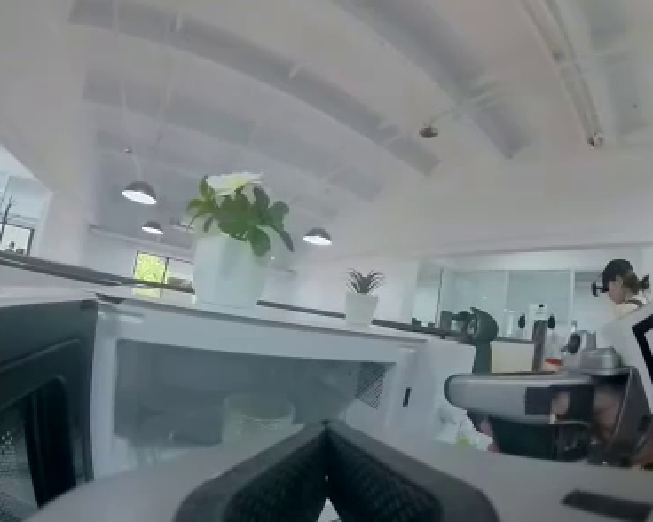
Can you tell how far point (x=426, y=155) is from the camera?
The depth is 150.0 in.

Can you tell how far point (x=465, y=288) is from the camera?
The depth is 190.4 in.

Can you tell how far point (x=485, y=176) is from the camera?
The depth is 135.6 in.

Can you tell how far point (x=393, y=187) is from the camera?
The depth is 190.5 in.

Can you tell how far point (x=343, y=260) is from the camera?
The depth is 217.0 in.

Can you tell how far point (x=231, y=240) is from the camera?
The depth is 9.9 in.

